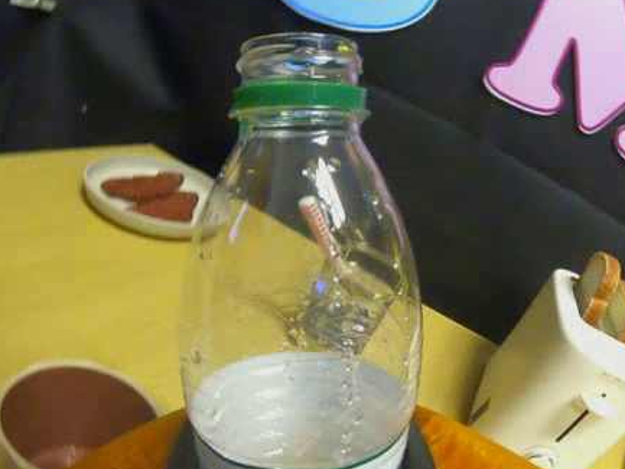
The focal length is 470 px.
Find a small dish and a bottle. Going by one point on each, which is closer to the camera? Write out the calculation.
Small dish: pixel (111, 168), depth ≈ 66.1 cm
Bottle: pixel (303, 308), depth ≈ 9.4 cm
Compare the depths: 9.4 < 66.1
Closer to the camera: bottle
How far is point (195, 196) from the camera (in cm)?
66.7
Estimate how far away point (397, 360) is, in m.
0.102
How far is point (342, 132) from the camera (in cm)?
10.1
